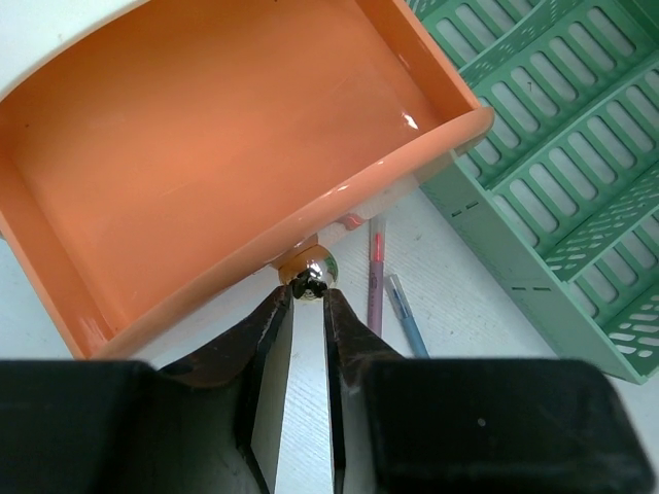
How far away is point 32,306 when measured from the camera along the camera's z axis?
361mm

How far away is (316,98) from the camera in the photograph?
0.188 m

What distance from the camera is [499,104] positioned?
371 mm

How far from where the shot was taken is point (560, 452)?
30mm

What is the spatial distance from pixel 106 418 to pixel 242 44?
0.614 feet

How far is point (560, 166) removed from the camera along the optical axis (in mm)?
366

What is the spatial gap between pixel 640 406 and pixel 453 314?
0.180 m

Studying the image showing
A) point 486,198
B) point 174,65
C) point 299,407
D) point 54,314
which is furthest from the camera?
point 299,407

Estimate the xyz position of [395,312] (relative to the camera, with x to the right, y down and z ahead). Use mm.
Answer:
(65, 54, 356)

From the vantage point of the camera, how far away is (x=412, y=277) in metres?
0.360

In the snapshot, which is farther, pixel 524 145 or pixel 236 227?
pixel 524 145

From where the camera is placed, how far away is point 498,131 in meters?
0.369

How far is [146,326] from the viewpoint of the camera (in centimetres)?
12.2

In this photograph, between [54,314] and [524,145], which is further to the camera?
[524,145]

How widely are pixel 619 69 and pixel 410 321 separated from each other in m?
0.305

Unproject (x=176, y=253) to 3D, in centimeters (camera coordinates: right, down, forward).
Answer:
(-6.4, 0.1, 17.8)

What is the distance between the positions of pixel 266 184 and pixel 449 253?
0.230 meters
